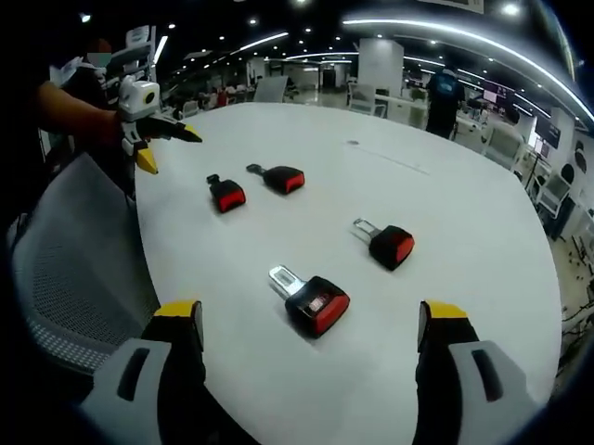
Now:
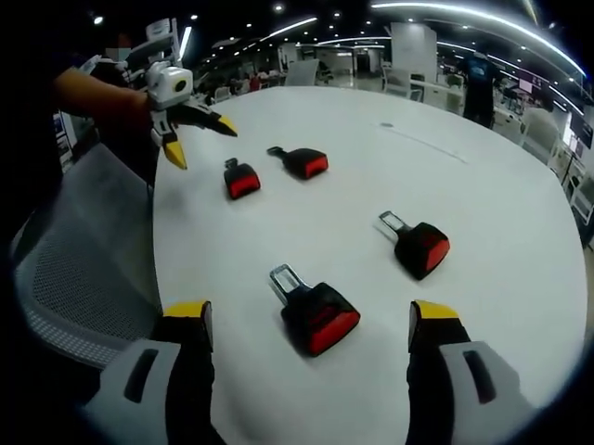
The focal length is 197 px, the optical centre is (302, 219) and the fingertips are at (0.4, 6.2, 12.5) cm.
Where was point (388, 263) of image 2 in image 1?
[363, 259]
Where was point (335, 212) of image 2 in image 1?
[315, 221]
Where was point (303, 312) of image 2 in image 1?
[302, 302]
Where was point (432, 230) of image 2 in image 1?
[398, 231]
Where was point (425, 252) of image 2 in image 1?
[394, 249]
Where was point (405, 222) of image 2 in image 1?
[375, 227]
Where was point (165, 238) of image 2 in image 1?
[159, 248]
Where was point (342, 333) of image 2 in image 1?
[338, 315]
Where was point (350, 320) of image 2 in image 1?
[342, 303]
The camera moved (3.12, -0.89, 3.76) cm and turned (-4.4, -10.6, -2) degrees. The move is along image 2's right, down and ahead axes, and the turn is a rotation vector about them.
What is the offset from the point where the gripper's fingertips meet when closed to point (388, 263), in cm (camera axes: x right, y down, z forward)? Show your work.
In image 1: (363, 259)
Lens distortion: too large to triangulate
Depth ≈ 18.4 cm
Right of the camera ≈ 8.7 cm
Down from the camera ≈ 4.5 cm
Offset = (right, down, depth) - fingertips = (8.7, 4.5, 18.4) - (0.4, 6.2, 12.5) = (8.3, -1.7, 5.9) cm
Would closing now pinch that exact spot? no
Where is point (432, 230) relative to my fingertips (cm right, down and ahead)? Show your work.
In image 1: (398, 231)
Lens distortion: too large to triangulate
Depth ≈ 17.1 cm
Right of the camera ≈ 13.3 cm
Down from the camera ≈ 1.1 cm
Offset = (right, down, depth) - fingertips = (13.3, 1.1, 17.1) - (0.4, 6.2, 12.5) = (12.9, -5.1, 4.6) cm
Would closing now pinch that exact spot? no
